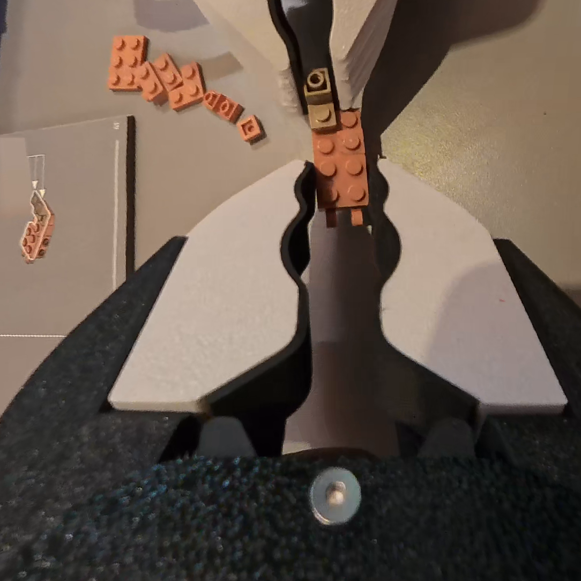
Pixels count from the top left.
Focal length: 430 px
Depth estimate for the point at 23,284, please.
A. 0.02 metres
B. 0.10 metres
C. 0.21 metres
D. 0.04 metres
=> C
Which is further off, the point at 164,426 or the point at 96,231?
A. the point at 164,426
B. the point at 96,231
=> B
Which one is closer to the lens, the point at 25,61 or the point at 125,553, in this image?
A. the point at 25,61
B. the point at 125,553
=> B
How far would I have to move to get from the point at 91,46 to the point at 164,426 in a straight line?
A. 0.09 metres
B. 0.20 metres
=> B
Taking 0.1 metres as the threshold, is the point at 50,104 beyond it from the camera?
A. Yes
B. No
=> A
